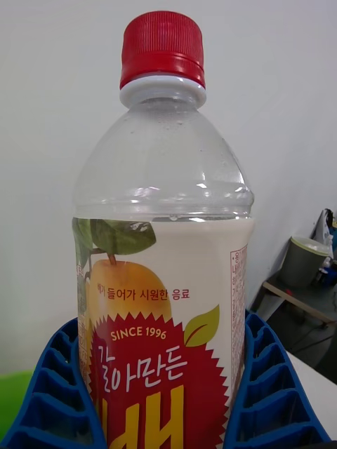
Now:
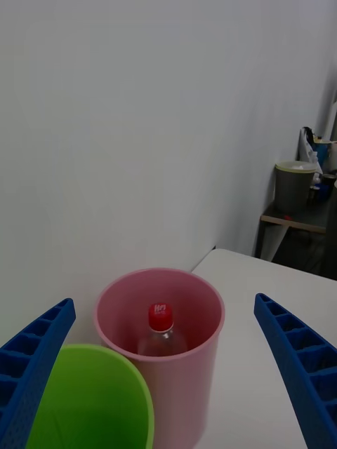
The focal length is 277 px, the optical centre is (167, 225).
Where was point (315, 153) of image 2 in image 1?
[331, 236]
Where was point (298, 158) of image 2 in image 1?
[313, 237]
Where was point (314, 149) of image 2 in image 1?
[331, 232]
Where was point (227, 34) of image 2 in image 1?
[282, 112]
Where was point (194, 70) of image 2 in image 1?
[245, 136]
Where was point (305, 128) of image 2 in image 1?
[327, 210]
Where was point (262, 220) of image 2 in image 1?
[263, 286]
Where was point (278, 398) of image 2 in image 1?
out of view
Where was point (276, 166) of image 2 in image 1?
[291, 239]
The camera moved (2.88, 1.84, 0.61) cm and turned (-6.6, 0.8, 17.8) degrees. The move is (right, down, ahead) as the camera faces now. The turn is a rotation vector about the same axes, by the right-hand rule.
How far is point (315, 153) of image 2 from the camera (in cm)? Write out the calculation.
Same point in image 1: (331, 236)
Lens distortion: small
Corrected for the turn = (331, 236) rotated by (6.6, -0.8, -17.8) degrees = (318, 154)
Parallax in x = 318 - 315 = 3 px, too small to triangulate
Depth ~ 199.9 cm
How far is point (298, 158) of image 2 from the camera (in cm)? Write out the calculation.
Same point in image 1: (313, 237)
Lens distortion: small
Corrected for the turn = (313, 237) rotated by (6.6, -0.8, -17.8) degrees = (301, 161)
Parallax in x = 301 - 298 = 3 px, too small to triangulate
Depth ~ 205.6 cm
